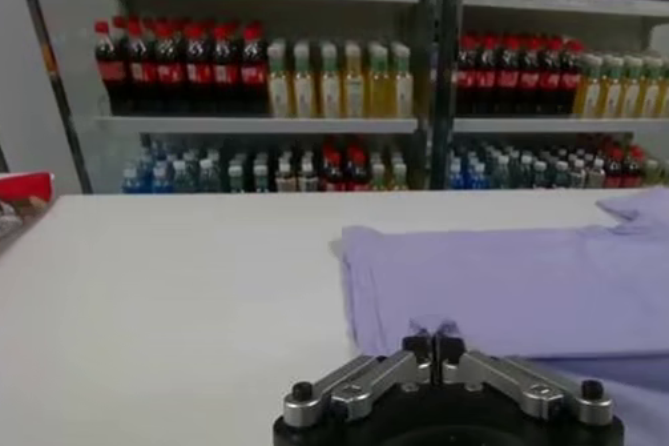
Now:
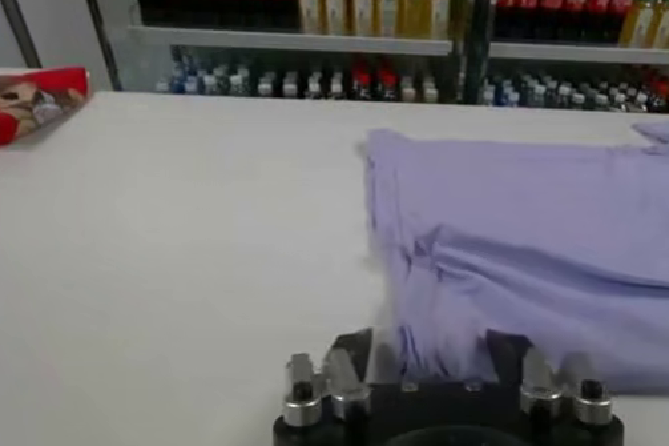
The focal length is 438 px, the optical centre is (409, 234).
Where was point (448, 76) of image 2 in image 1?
[415, 150]
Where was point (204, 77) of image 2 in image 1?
[173, 162]
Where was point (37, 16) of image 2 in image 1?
[3, 108]
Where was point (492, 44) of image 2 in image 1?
[456, 120]
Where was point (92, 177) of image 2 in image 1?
[52, 296]
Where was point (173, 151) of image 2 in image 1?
[141, 259]
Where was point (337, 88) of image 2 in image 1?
[307, 167]
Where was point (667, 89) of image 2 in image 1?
[620, 154]
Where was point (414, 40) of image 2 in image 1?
[381, 120]
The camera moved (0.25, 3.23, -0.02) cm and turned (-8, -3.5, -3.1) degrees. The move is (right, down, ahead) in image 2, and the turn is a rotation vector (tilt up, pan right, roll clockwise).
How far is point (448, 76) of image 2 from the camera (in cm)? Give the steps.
Match in image 1: (415, 150)
Lens distortion: small
With the camera's turn undone = (415, 150) rotated by (8, 3.5, 3.1) degrees = (449, 85)
Disparity in y = 85 - 76 = 9 px, too small to triangulate
Estimated depth ≈ 131.2 cm
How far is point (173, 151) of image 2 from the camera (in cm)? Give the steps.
Match in image 1: (141, 259)
Lens distortion: small
With the camera's turn undone = (141, 259) rotated by (8, 3.5, 3.1) degrees = (176, 185)
Disparity in y = 185 - 151 = 34 px
Pixels from centre = 185 - 234 = -49 px
Depth = (focal length × move down - pixels from centre × move ahead) / disparity = (438 × 3.23 - (-49) × (-0.02)) / 34 = (1414.74 - 0.98) / 34 = 1413.76 / 34 = 41.6 cm
